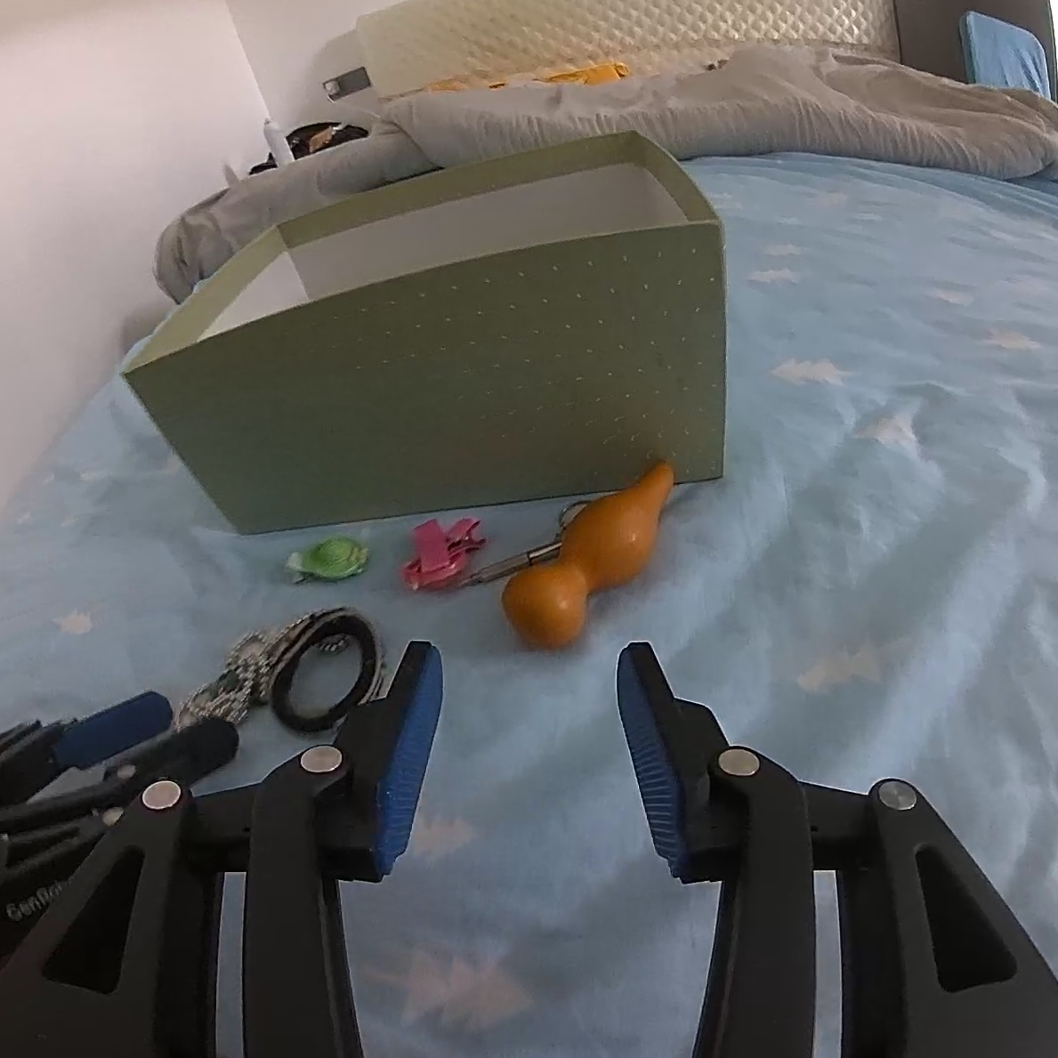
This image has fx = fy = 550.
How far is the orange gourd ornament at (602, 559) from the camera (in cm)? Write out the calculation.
Actual span ≈ 2.7 cm
Edges: (568, 524), (625, 582)
Span in pixels = sqrt((625 - 568)^2 + (582 - 524)^2) = 81 px
Depth = focal length * actual span / span in pixels = 550 * 2.7 / 81 = 18.3 cm
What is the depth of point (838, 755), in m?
0.122
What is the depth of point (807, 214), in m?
0.374
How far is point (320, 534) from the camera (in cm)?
24.0
